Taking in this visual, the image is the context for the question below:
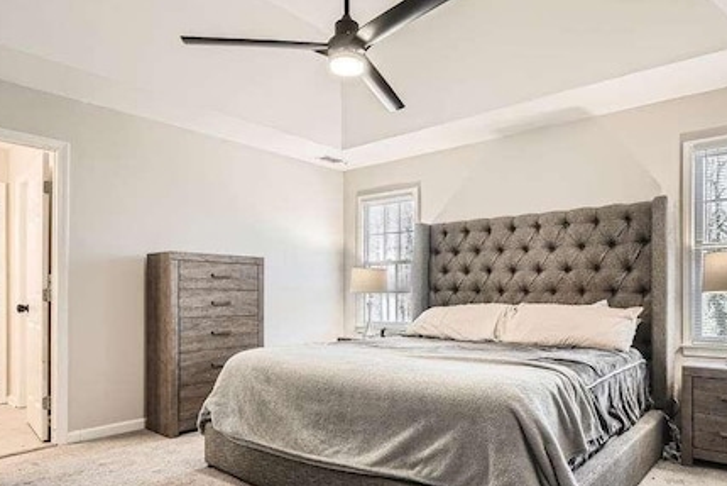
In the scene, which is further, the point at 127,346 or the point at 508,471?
the point at 127,346

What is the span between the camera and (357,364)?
214 cm

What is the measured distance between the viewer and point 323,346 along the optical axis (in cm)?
280

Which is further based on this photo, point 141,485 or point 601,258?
point 601,258

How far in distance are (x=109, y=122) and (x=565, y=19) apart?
124 inches

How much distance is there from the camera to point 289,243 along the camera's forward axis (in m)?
4.82

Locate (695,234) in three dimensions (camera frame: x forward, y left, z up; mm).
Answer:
(3009, -2166, 53)

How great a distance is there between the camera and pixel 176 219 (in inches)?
160

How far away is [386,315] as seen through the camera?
16.0 ft

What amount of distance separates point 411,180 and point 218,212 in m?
1.75

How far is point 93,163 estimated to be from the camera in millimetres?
3674

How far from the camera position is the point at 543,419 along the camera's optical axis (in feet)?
5.13

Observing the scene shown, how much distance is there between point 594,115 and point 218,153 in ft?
9.90

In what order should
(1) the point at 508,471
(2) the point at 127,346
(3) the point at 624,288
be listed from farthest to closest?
(2) the point at 127,346
(3) the point at 624,288
(1) the point at 508,471

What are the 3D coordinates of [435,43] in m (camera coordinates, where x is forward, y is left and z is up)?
(3.51, -0.52, 1.37)

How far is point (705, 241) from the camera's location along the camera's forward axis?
2.97 meters

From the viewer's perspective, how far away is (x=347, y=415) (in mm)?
1991

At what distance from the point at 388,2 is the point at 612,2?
4.32ft

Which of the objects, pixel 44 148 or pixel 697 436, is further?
pixel 44 148

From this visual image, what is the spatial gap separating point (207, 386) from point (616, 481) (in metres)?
2.84

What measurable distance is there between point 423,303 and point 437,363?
202 centimetres

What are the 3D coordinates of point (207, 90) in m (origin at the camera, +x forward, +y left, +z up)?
(3.64, 1.07, 1.04)

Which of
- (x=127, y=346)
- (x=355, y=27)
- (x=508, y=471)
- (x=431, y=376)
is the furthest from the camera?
(x=127, y=346)
